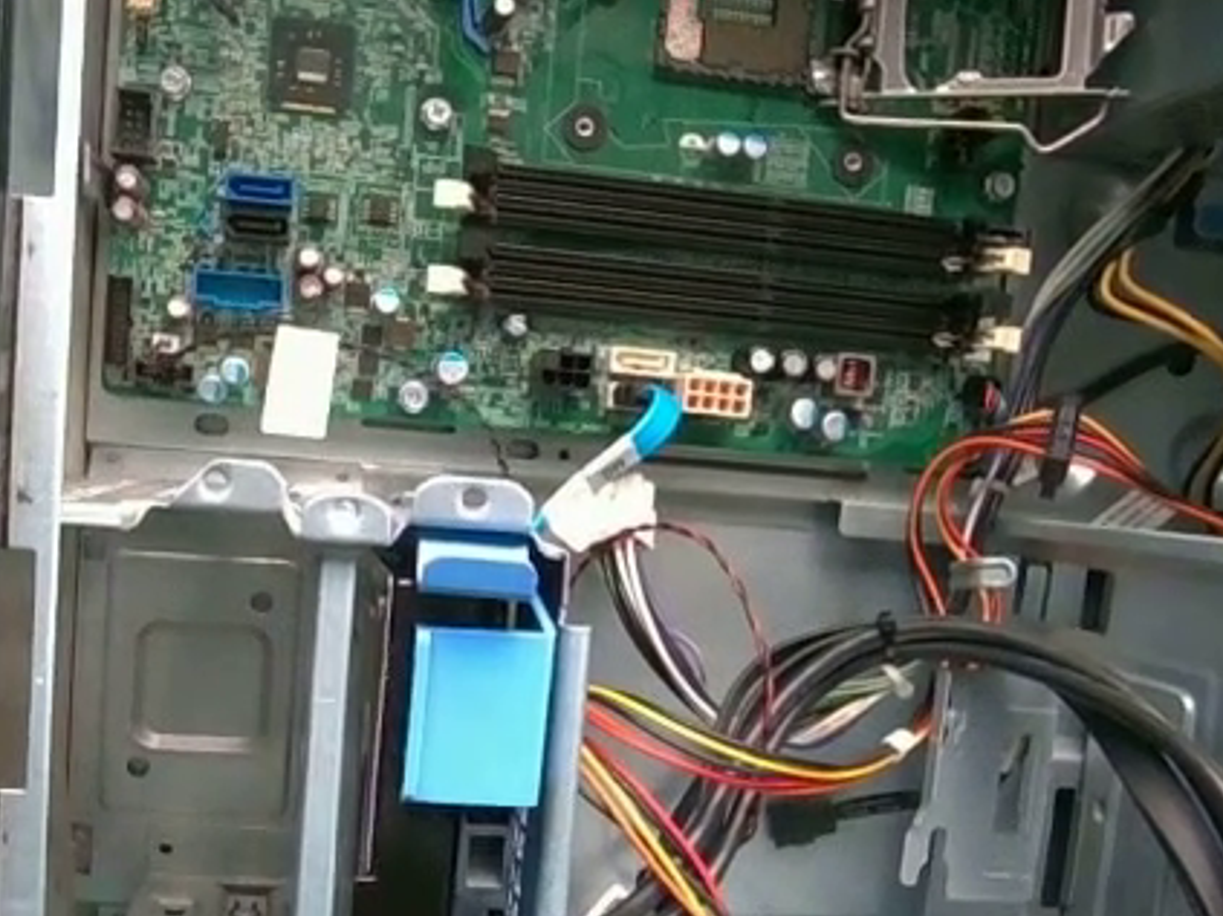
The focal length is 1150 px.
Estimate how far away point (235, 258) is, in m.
0.288
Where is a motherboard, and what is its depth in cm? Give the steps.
Location: (487, 125)
Opposite edges: (109, 119), (1019, 164)
Size in the image = √((1019 - 109)² + (164 - 119)²) = 911 px
Physical size ≈ 24.2 cm
Distance from the camera = focal length × physical size / size in the image = 1150 × 24.2 / 911 = 30.5 cm
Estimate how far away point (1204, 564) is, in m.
0.243
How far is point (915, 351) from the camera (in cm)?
31.2
